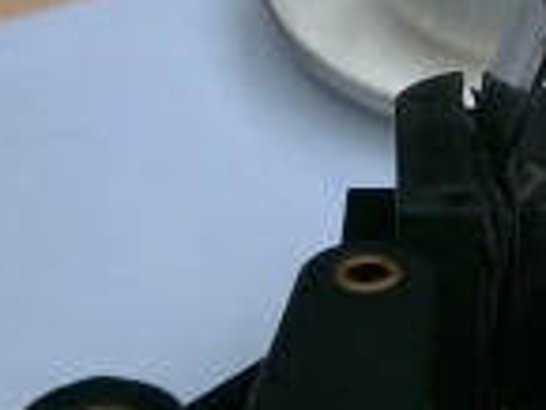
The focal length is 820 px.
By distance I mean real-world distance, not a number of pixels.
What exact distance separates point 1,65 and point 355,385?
0.313 m

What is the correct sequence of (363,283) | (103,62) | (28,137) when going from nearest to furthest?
(363,283), (28,137), (103,62)

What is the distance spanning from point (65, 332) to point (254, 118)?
0.106 m

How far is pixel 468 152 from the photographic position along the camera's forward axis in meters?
0.093

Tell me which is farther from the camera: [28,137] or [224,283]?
[28,137]

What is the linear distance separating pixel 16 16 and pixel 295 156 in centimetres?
16.3

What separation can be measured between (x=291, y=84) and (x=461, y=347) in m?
0.259

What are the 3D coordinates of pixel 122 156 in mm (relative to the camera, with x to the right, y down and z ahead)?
(-54, -19, 314)

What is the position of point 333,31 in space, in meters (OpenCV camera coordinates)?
(0.026, -0.073, 0.339)

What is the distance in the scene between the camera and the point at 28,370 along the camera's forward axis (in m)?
0.265

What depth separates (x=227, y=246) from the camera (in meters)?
0.289

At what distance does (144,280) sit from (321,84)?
10.9cm

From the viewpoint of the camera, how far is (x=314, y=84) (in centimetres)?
33.5

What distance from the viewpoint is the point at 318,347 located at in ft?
0.217

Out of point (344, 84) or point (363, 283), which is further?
point (344, 84)

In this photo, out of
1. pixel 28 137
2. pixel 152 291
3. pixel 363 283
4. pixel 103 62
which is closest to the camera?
pixel 363 283

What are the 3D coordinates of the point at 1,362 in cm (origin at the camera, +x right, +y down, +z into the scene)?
(-8.0, 4.7, 26.6)

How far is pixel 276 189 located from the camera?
30.3 centimetres

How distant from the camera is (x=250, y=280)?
0.922 feet

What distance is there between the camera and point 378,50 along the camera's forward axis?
0.338 metres

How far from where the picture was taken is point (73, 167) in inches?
12.27

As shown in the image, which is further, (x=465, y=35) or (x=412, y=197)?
(x=465, y=35)

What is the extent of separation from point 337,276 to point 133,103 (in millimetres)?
266
